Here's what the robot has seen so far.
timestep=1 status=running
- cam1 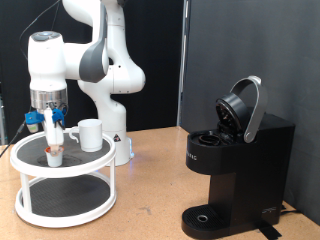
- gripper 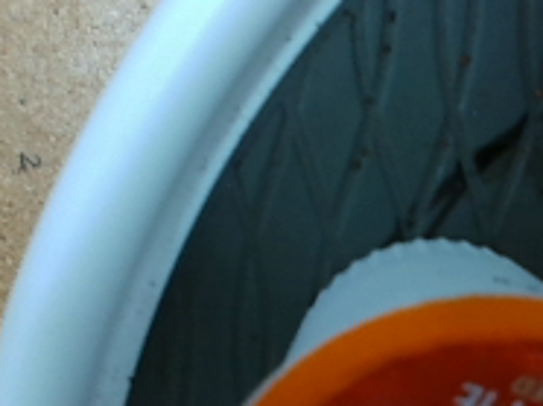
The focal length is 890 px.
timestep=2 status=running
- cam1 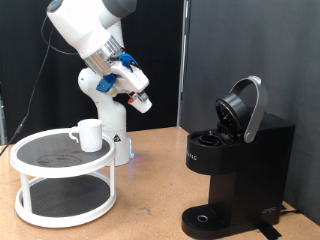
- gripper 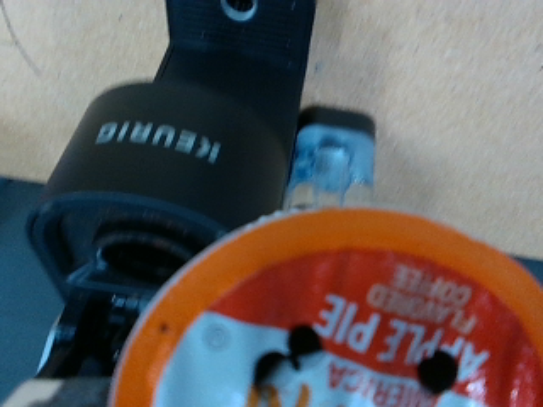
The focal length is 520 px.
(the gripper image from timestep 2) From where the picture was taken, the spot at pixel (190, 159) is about 23 centimetres away.
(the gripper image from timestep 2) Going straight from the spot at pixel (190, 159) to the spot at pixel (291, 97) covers 21 centimetres.
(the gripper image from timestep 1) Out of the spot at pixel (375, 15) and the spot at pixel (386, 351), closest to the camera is the spot at pixel (386, 351).
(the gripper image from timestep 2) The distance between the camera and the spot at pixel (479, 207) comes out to 61 centimetres.
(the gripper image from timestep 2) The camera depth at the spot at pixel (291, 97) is 42 centimetres.
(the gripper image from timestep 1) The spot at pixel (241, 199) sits 11 centimetres from the camera.
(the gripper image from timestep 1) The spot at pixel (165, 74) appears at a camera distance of 10 centimetres.
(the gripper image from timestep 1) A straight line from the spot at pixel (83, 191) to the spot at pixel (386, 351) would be 5 centimetres long.
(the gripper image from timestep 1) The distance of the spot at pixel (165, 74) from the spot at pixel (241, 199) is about 2 centimetres.
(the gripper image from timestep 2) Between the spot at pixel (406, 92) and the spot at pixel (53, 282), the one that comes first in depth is the spot at pixel (53, 282).
